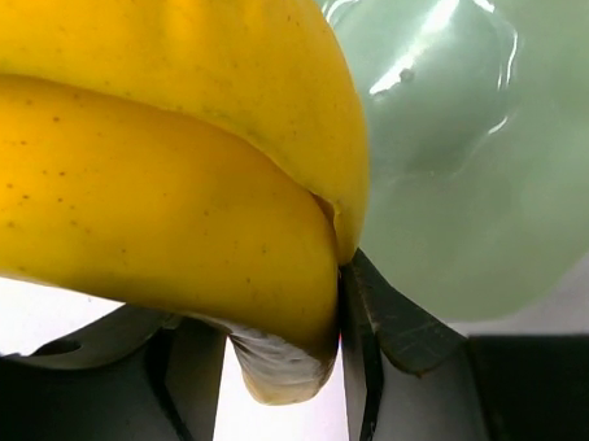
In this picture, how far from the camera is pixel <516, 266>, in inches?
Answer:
10 inches
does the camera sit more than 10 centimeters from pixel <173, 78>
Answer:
No
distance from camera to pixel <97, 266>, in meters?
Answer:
0.07 meters
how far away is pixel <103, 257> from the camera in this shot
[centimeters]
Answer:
7 centimeters
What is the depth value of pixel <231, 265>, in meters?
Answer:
0.08 meters
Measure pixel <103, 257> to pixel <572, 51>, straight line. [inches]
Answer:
9 inches
